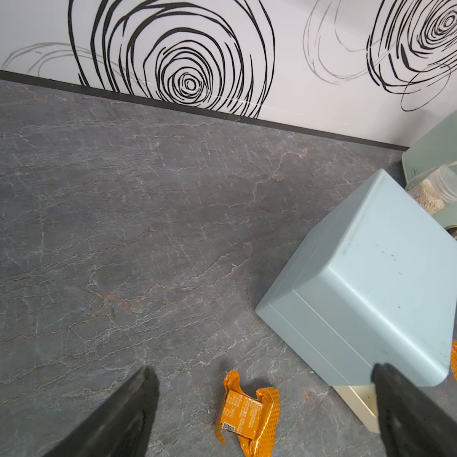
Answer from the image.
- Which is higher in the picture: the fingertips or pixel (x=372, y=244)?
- pixel (x=372, y=244)
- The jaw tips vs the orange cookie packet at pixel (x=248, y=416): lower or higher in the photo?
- higher
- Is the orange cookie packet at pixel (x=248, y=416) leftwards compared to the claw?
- yes
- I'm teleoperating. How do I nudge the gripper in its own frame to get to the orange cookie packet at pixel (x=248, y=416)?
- left by 1.7 cm / down by 19.5 cm / forward by 9.4 cm
